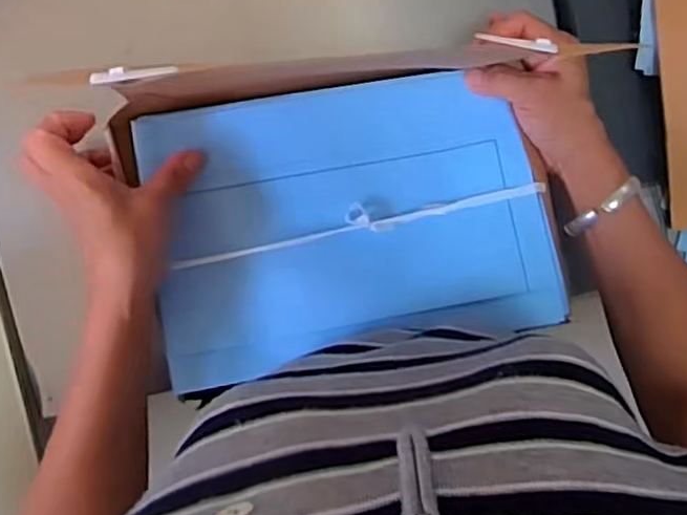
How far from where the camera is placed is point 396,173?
0.567m

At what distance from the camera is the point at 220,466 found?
35.0 centimetres

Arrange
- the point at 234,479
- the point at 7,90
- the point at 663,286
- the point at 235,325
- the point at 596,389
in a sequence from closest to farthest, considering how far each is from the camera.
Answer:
the point at 234,479
the point at 596,389
the point at 663,286
the point at 235,325
the point at 7,90

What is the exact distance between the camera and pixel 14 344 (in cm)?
59.5

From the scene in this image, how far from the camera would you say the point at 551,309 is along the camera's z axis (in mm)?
511

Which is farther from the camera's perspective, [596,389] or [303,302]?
[303,302]

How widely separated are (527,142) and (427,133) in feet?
0.260

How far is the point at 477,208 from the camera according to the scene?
53.6 cm

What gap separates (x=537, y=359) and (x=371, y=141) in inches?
9.97

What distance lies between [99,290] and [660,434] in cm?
40.9

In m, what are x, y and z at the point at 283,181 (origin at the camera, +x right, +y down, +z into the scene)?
(-0.049, -0.062, 0.579)

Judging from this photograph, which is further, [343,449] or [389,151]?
[389,151]

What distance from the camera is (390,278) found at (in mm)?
555

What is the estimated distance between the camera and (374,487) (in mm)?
314

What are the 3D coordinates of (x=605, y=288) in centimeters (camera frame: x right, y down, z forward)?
(19.9, 2.4, 51.8)

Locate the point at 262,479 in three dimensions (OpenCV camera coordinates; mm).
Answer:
(-38, 105, 331)

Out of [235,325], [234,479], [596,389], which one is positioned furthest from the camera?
[235,325]

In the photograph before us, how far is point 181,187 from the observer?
1.730 feet

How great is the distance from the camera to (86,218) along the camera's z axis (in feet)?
1.577

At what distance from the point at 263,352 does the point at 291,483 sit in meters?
0.226

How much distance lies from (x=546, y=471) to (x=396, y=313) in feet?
0.848

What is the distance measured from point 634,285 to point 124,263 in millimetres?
361

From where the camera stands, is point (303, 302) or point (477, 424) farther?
point (303, 302)
